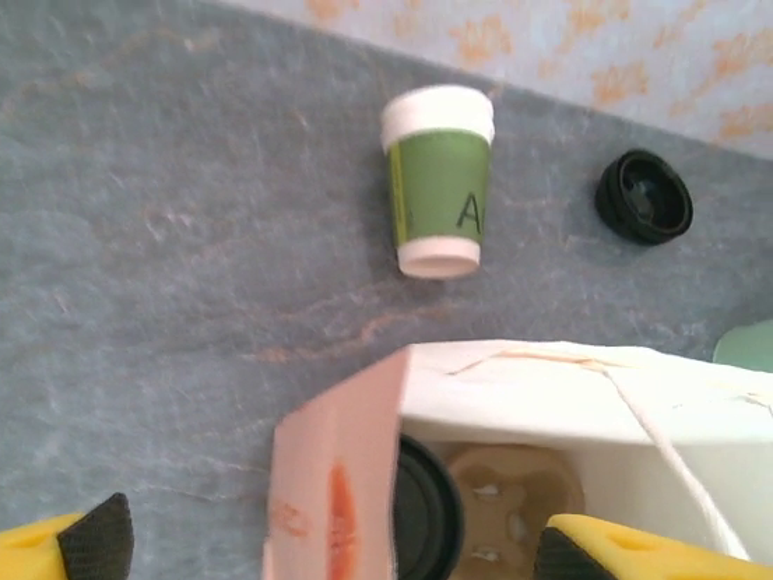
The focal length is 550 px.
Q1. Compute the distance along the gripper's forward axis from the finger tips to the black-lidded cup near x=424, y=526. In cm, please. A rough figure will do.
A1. 13 cm

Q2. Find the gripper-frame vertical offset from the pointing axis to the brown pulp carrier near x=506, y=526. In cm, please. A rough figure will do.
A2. Down by 23 cm

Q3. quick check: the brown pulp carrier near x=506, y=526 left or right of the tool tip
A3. Right

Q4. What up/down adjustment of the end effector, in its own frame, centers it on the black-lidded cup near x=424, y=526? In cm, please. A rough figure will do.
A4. Down by 12 cm

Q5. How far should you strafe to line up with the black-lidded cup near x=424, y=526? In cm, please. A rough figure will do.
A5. Right by 5 cm

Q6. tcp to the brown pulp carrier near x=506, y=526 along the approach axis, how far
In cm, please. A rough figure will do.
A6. 23 cm

